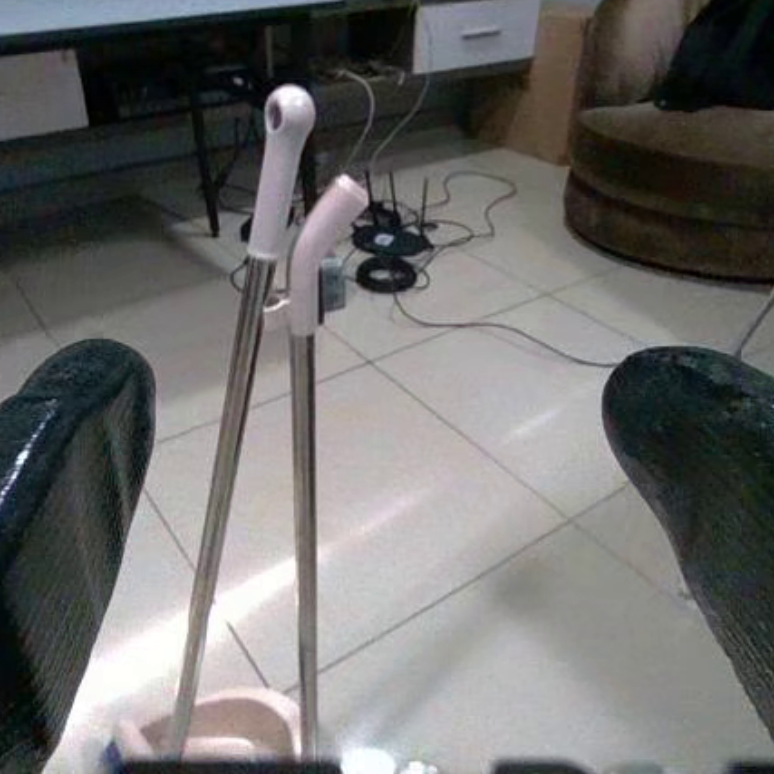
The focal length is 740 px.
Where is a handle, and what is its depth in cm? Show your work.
Position in the image: (345, 198)
Endpoints: (290, 323), (350, 177)
Span in the image = √((350 − 290)² + (323 − 177)²) = 158 px
Real span ≈ 10.8 cm
Depth = focal length × real span / span in the image = 740 × 10.8 / 158 = 50.6 cm
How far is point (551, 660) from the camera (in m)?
0.948
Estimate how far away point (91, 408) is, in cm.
8.0
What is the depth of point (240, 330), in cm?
50.8
